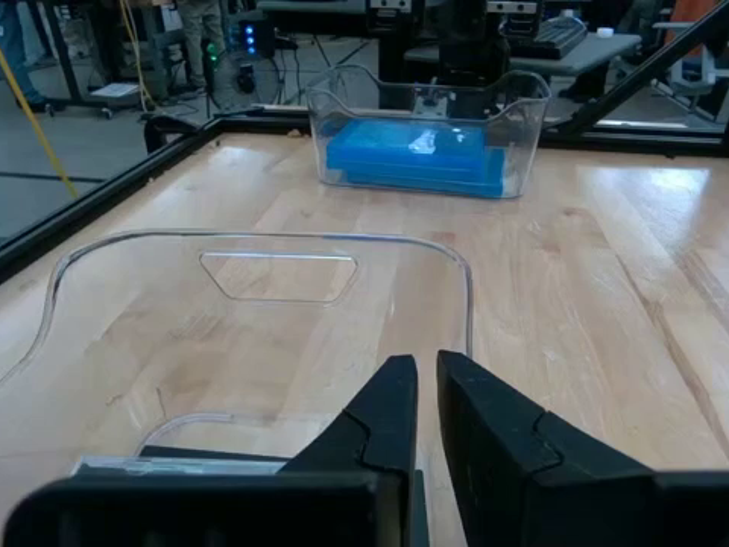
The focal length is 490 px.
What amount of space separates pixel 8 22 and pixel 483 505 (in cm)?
517.7

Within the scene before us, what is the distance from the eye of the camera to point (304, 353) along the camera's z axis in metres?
0.34

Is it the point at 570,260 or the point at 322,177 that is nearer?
the point at 570,260

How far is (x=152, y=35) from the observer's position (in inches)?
158.52

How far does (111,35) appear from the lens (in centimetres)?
410.0

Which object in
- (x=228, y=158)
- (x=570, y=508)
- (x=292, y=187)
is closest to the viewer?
(x=570, y=508)

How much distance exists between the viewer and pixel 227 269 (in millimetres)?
435

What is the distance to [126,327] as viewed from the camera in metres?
0.36

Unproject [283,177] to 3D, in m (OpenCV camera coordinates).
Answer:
(-0.104, -0.123, 0.633)

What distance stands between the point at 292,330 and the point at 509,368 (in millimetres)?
154

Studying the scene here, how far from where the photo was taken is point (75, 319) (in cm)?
37.6

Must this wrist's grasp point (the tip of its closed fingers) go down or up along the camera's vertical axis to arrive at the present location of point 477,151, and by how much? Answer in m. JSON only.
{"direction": "up", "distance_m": 0.152}

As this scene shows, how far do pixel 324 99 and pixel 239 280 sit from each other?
268 millimetres

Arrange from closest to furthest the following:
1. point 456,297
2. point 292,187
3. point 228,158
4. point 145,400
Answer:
point 145,400
point 456,297
point 292,187
point 228,158

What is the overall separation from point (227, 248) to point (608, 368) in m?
0.34

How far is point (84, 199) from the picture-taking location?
20.88 inches

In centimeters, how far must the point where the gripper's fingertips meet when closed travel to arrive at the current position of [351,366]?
21.9

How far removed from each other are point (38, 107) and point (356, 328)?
16.209 feet

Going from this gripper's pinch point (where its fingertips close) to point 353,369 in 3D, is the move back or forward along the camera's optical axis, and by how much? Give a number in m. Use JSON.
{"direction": "forward", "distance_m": 0.213}

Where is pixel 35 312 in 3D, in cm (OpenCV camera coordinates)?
(-25.6, 3.0, 38.5)

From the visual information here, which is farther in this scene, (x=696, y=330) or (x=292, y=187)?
(x=292, y=187)

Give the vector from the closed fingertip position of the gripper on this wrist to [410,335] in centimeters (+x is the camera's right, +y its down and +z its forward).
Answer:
(2.0, 2.4, 24.1)

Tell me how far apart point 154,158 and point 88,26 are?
435.7 centimetres

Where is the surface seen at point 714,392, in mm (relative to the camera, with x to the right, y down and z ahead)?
(215, 73, 294)

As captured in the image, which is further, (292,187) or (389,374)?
(292,187)

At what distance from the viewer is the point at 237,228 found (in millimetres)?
507

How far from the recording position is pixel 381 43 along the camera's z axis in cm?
56.6
